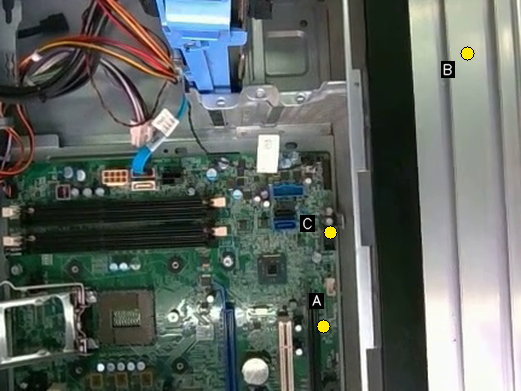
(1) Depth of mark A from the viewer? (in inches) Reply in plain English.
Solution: Looks like 14.0in.
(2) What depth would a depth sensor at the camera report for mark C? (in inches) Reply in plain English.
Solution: About 13.7in.
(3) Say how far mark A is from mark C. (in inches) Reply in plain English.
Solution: Roughly 2.8in in a straight line.
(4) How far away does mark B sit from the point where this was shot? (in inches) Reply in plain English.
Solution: 14.9in or so.
